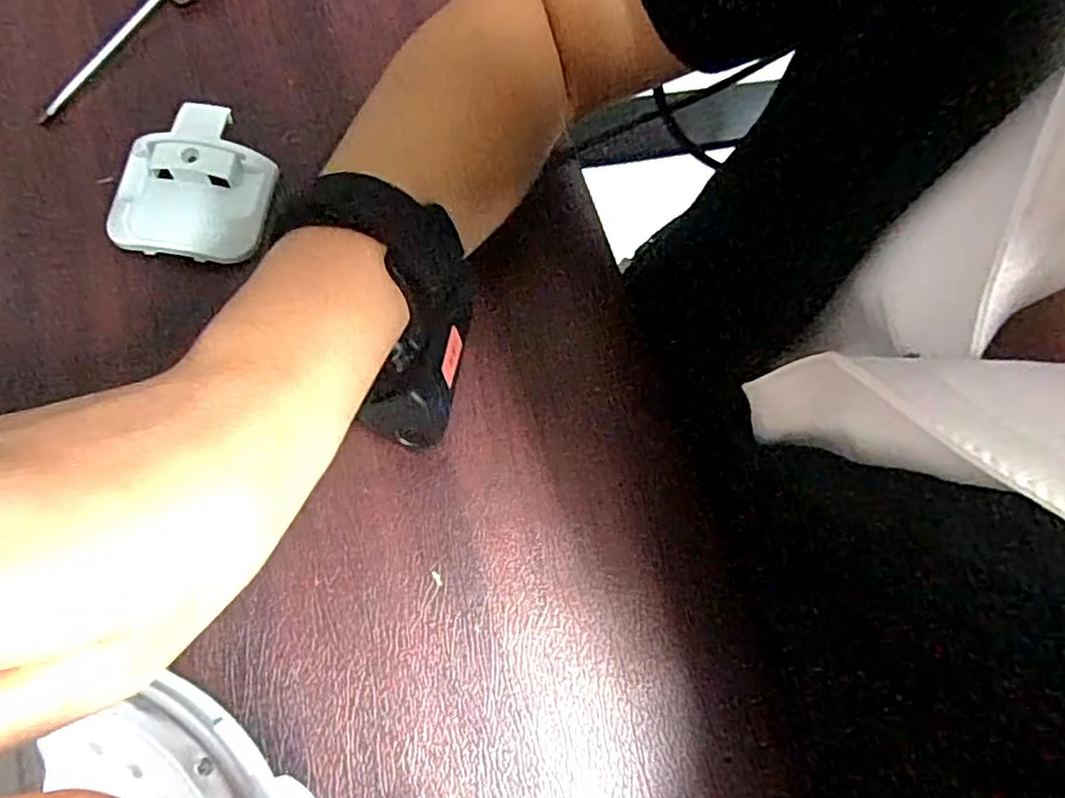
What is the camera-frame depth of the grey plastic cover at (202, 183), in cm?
33.3
